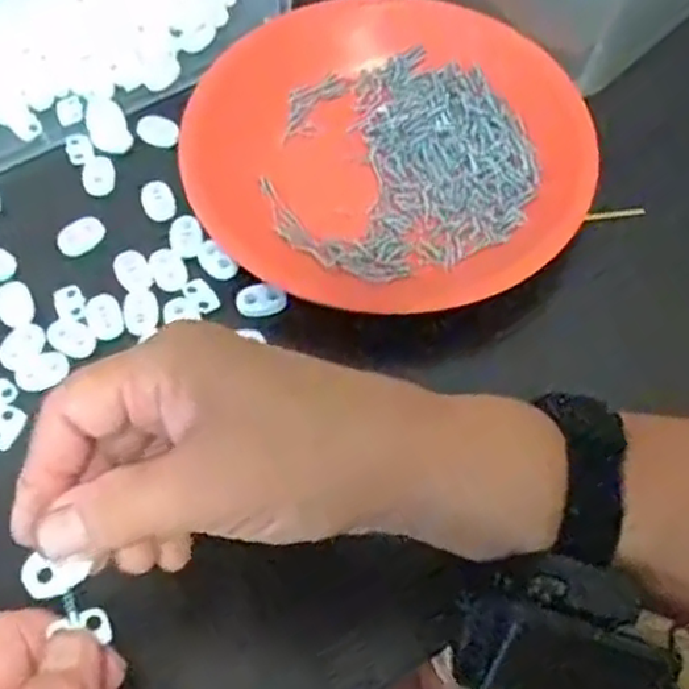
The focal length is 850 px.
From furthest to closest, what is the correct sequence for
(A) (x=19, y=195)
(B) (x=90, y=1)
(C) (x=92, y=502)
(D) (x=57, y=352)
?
(B) (x=90, y=1) → (A) (x=19, y=195) → (D) (x=57, y=352) → (C) (x=92, y=502)

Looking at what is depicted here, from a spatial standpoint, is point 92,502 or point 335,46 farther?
point 335,46

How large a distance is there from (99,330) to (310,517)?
0.180 metres

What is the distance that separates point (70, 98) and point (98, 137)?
27mm

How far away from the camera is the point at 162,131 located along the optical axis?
1.449 feet

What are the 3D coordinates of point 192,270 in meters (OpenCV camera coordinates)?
(-0.071, -0.035, 0.401)

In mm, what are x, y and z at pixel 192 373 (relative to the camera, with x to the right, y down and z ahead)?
(-45, 9, 252)

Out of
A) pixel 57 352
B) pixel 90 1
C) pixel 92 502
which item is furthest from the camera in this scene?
pixel 90 1

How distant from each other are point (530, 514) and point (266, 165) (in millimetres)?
243

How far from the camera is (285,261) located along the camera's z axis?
393 mm

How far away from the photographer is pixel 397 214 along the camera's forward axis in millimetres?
415

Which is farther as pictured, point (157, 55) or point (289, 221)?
point (157, 55)

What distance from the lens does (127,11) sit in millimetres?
470

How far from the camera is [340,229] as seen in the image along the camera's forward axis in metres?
0.411

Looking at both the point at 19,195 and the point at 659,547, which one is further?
the point at 19,195

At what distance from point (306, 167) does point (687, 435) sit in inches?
8.72

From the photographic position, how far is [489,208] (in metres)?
0.413

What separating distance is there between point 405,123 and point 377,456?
9.28 inches

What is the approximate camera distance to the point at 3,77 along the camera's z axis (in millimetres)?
441

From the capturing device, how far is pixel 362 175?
42.7 cm

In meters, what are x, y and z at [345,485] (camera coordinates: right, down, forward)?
(0.000, 0.042, 0.252)

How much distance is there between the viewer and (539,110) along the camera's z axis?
436 millimetres

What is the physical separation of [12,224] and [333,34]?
193 mm
